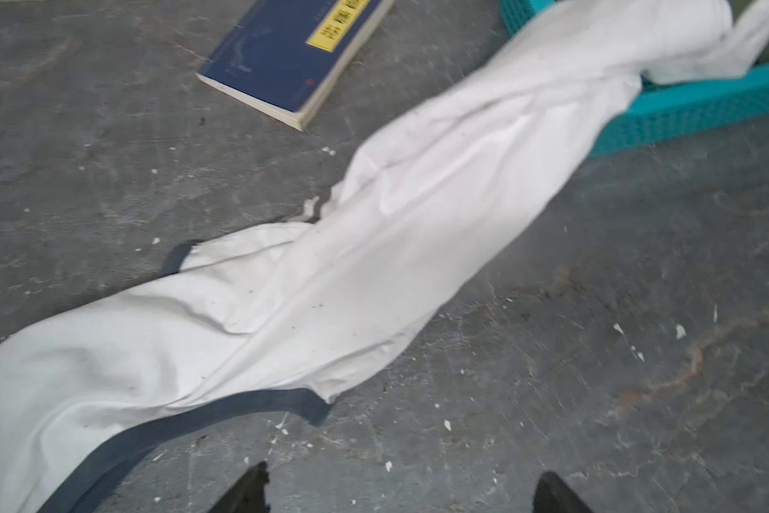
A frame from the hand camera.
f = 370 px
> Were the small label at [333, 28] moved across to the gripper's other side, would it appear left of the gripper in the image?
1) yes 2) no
2) no
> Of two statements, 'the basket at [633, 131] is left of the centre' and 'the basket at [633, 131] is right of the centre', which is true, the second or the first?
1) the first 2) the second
2) the second
